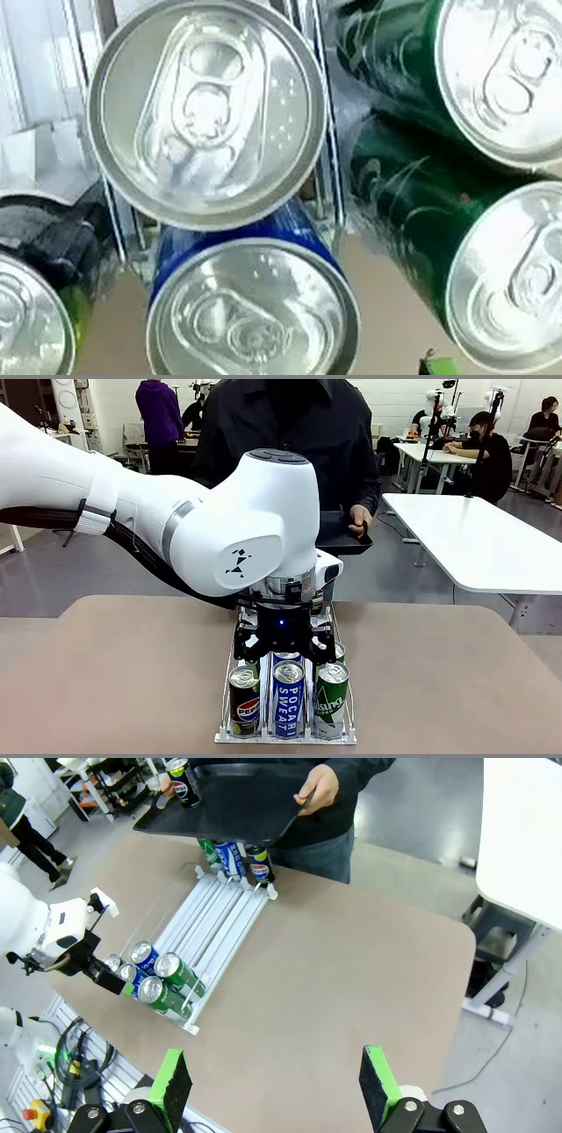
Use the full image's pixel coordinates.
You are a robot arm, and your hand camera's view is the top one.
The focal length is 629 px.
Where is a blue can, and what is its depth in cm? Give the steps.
Pixel: (250, 328)
Opposite edges: (147, 353), (354, 305)
Size in the image = sqrt((354 - 147)^2 + (353 - 305)^2) = 212 px
Real size: about 5.1 cm
Depth = focal length * real size / size in the image = 629 * 5.1 / 212 = 15.1 cm
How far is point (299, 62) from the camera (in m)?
0.127
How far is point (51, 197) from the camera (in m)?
0.215
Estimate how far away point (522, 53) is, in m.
0.127
